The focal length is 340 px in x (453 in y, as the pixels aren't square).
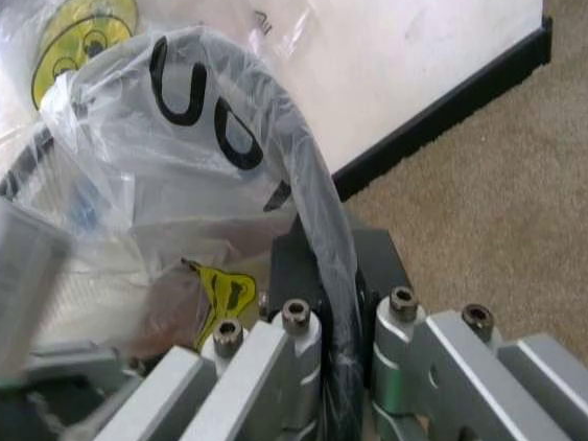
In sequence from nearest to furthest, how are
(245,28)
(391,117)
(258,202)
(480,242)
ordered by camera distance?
(258,202) → (245,28) → (480,242) → (391,117)

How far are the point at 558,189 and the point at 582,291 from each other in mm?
107

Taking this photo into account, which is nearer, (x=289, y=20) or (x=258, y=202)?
(x=258, y=202)

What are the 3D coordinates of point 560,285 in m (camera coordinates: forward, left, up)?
(0.390, -0.303, -0.056)

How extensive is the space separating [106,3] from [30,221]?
311mm

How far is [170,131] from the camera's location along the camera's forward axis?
13.3 cm

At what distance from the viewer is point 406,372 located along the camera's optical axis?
0.090 m

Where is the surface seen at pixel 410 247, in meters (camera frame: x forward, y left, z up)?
(0.496, -0.169, -0.029)

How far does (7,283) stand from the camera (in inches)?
3.76

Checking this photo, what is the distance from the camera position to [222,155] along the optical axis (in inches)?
5.30

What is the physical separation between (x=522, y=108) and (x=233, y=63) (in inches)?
21.29

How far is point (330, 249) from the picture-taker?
0.336 ft

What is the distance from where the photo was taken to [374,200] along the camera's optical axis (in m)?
0.560

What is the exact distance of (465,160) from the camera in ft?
1.694

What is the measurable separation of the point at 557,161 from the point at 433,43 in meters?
0.199

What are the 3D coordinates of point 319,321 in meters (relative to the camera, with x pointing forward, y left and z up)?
(0.093, -0.007, -0.021)

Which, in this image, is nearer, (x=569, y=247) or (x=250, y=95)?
(x=250, y=95)

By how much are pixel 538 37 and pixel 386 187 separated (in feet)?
0.879

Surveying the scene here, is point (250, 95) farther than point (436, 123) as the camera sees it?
No

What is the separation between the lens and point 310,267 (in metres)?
0.107

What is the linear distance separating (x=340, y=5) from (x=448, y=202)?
0.258 meters

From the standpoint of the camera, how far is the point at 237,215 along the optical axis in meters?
0.146

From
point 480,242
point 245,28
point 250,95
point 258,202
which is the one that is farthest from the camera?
point 480,242
